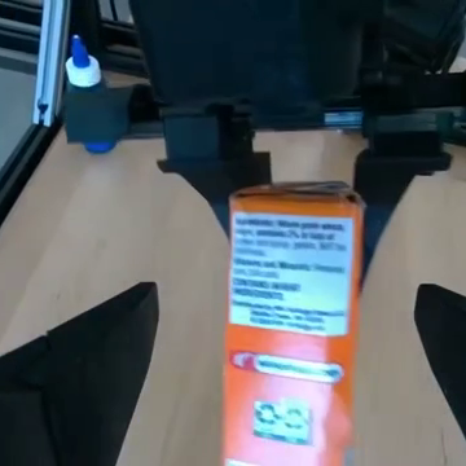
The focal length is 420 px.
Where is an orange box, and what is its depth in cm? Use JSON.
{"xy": [298, 219], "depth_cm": 12.8}
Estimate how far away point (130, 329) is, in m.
0.087
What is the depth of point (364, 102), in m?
0.146
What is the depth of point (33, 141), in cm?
43.1
